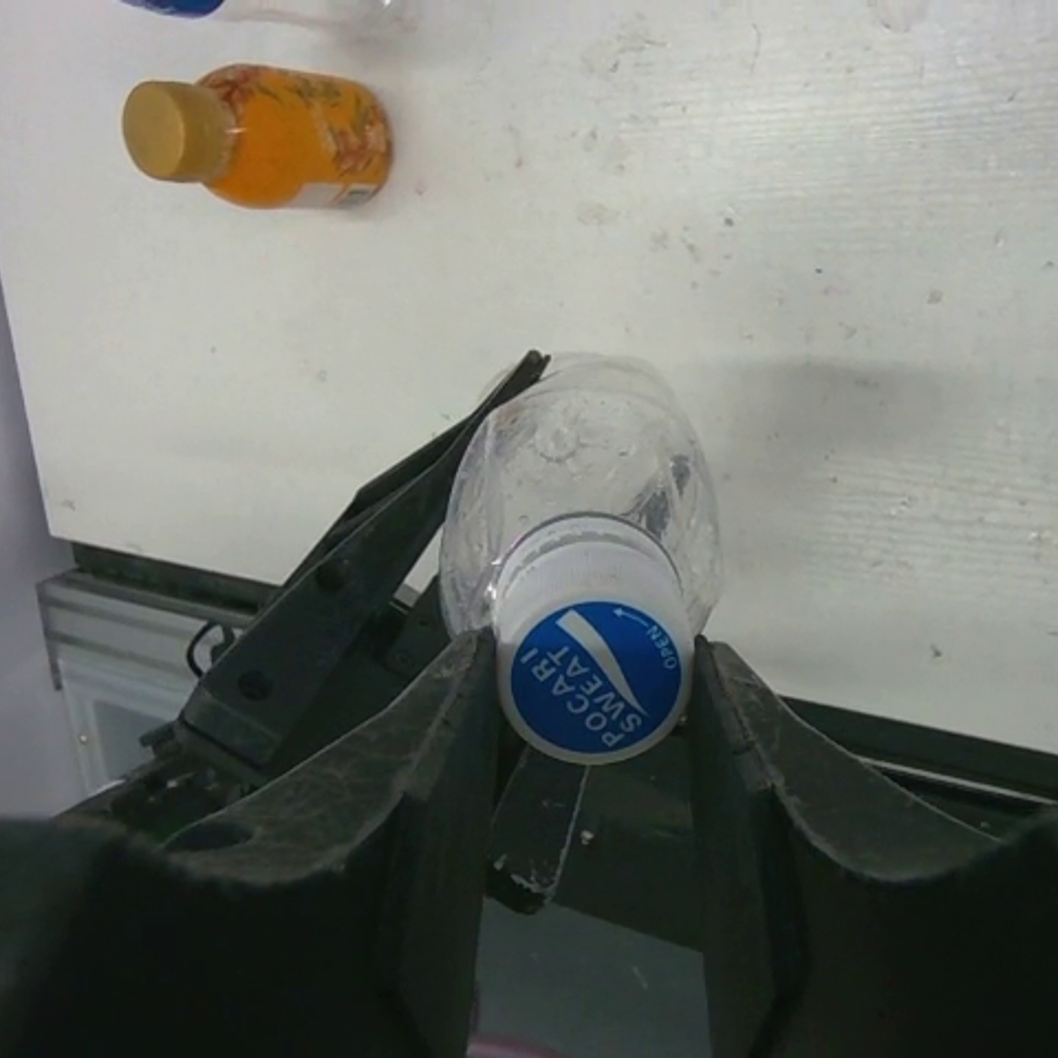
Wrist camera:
Which way should the orange-gold cap at (173, 111) slide to reach the farther side edge of the photo, right or left? right
To bring the orange-gold cap at (173, 111) to the middle of the view, should the viewport pan right or left? left
